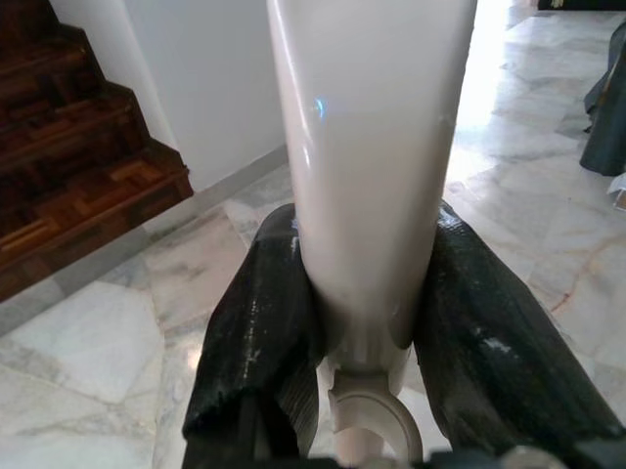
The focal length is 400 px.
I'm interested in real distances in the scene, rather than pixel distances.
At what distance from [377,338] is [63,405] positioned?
1076 millimetres

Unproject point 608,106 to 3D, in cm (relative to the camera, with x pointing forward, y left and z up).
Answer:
(120.8, -89.5, 37.5)

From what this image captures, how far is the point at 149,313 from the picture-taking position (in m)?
1.069

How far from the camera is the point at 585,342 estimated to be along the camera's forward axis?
0.862 meters

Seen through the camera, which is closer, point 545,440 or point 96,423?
point 545,440

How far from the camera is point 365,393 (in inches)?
2.80

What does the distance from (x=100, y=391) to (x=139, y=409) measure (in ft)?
0.391

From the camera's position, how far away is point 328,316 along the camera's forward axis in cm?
6.6

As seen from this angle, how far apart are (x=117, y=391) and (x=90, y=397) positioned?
0.062m

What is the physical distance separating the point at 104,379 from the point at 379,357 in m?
1.049

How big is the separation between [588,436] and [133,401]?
98.9cm

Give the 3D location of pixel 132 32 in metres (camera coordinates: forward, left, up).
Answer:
(1.012, 0.463, 0.503)

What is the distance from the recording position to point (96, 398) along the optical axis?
2.947ft

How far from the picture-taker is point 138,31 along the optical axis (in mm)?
1021

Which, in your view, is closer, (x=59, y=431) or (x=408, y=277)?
(x=408, y=277)

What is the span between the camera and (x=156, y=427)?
32.93 inches

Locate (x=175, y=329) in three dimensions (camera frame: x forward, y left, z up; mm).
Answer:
(1014, 353, -256)

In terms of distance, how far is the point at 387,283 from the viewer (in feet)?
0.200

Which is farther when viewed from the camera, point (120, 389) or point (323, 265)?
point (120, 389)

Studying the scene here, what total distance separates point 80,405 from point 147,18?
37.58 inches

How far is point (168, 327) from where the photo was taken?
3.354 feet
